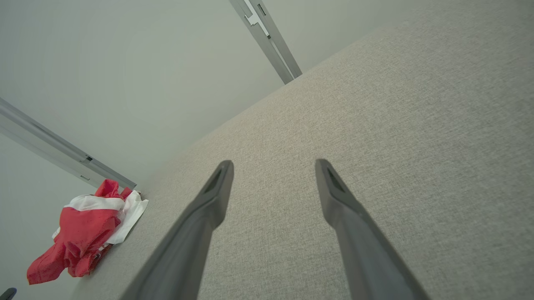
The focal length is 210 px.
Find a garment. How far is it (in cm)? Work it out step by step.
Pixel: (84, 233)
Edge pixels: (59, 225), (99, 249)
Size in pixels = sqrt((99 - 59)**2 + (249 - 225)**2) = 47 px
Physical size ~ 8.8 cm
Depth = focal length * physical size / size in pixels = 210 * 8.8 / 47 = 39.3 cm
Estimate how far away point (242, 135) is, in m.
0.394
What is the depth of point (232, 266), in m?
0.222
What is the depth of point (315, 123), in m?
0.285
